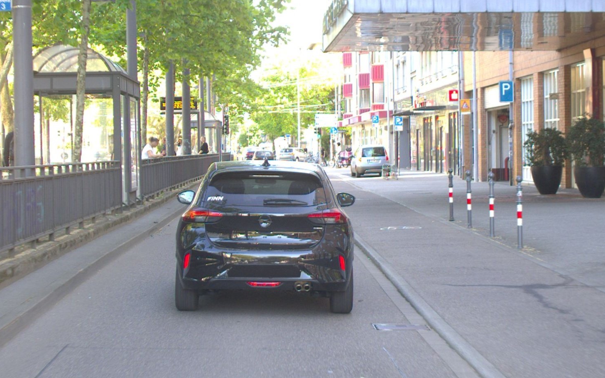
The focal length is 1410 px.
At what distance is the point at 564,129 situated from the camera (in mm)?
39717

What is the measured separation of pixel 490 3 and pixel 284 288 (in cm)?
2040

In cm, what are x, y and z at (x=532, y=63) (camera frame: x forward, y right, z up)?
(5055, 822, 447)

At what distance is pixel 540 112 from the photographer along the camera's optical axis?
166ft

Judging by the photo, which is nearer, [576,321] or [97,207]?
[576,321]

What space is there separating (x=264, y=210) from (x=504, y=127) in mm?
47265

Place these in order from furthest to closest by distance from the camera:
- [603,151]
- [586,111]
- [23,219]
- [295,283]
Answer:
[586,111], [603,151], [23,219], [295,283]

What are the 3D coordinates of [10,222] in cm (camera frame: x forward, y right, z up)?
(1415, -295, -34)

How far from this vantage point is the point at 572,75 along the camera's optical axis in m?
45.4

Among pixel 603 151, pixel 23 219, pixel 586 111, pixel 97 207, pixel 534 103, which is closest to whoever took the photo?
pixel 23 219

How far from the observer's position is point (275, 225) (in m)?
12.3

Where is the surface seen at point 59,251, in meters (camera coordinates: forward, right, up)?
(16.27, -2.82, -0.73)

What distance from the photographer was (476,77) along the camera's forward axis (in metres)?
63.0

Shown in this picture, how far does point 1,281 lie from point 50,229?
393 cm

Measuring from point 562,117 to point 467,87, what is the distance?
1766 centimetres

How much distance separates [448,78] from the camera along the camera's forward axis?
239ft

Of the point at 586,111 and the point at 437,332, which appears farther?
the point at 586,111

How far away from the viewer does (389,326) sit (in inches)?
506

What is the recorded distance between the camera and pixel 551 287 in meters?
15.5

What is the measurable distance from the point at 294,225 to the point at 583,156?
2516 cm

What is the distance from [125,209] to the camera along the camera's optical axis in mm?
24665

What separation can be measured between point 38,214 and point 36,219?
10cm

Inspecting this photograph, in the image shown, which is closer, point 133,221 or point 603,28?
point 133,221
